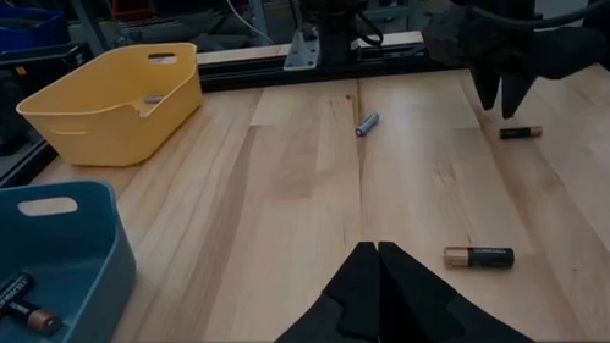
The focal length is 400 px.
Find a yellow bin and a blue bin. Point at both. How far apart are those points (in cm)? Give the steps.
Yellow bin: at (110, 110), depth ≈ 40.1 cm
Blue bin: at (67, 247), depth ≈ 32.6 cm
Gap across the image ≈ 12.9 cm
Depth gap = 40.1 - 32.6 = 7.5 cm
Distance = √(gap across the image² + depth gap²) = √(12.9² + 7.5²) = 14.9 cm
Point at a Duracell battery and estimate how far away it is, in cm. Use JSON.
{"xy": [15, 289], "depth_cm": 30.6}
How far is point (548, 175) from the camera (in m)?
0.368
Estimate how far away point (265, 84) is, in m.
0.593
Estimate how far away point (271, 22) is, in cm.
307.4
